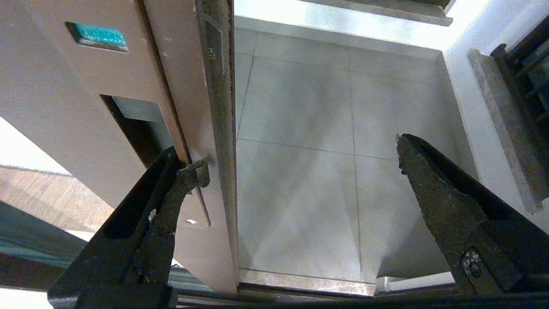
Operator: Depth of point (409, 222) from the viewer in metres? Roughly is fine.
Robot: 1.2 meters.
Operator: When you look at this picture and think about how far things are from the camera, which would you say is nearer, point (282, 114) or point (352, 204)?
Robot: Point (352, 204).
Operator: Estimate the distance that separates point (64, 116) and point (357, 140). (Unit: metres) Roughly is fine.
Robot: 1.3 meters.
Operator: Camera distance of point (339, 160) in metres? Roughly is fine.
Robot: 1.3 meters.
